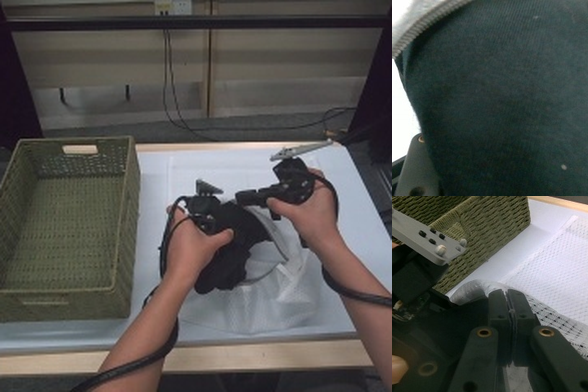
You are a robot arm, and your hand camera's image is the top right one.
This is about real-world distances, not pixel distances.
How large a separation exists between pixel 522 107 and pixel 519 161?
0.017 m

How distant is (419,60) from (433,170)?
1.70 inches

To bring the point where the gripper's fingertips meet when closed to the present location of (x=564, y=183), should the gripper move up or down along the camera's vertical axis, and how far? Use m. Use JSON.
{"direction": "down", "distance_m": 0.019}

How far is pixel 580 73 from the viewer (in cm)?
6.3

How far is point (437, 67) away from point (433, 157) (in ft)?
0.113

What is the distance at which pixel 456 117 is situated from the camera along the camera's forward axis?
0.062 m

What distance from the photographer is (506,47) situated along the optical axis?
0.203ft

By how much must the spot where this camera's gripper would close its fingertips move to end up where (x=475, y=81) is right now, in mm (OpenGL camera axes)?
(-7, 12, 51)

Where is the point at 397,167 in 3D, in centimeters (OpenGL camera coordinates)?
(-4.1, -3.1, -7.5)

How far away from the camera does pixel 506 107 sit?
59mm

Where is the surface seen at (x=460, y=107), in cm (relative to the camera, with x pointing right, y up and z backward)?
(-1.0, -0.3, -6.2)

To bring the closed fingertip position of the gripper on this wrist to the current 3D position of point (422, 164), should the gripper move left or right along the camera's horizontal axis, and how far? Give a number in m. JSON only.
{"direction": "left", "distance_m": 0.028}

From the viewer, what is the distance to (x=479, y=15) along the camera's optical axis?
2.52 inches

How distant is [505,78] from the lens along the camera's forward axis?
60 mm

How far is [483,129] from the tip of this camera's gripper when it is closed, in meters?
0.054

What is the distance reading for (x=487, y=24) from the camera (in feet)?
0.208

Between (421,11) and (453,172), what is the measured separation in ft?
0.201

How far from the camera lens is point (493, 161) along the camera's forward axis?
58 millimetres

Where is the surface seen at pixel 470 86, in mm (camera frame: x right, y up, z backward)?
(-7, 4, -62)

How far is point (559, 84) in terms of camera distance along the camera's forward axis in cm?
6.0

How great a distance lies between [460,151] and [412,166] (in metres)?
0.022

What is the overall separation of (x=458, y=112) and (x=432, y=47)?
0.028 meters
